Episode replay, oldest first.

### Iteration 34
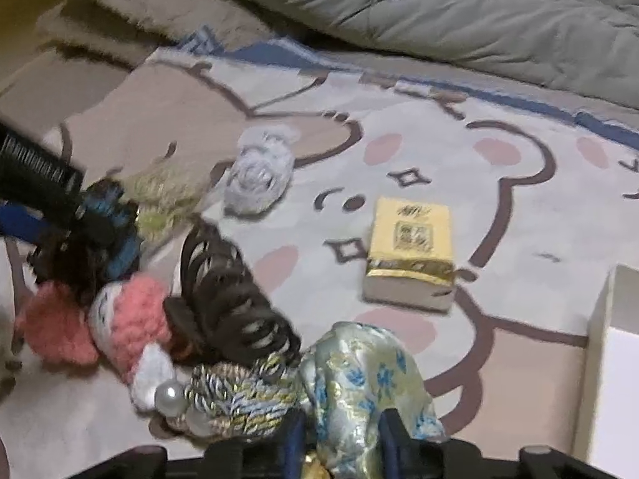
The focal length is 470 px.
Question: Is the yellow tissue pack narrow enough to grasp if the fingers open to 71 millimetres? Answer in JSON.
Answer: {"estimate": true}


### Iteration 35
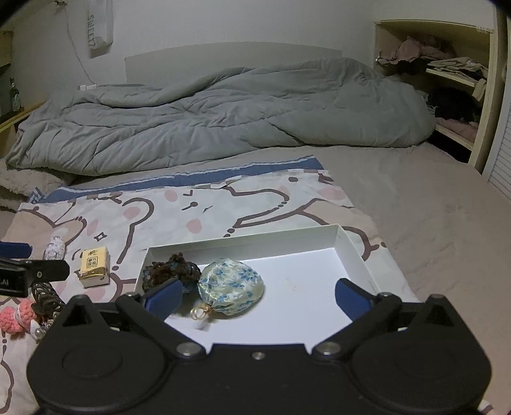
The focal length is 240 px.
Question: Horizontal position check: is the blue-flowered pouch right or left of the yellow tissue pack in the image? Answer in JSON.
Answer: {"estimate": "right"}

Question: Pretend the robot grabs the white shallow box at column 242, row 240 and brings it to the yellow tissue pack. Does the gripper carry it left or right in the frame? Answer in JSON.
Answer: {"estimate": "left"}

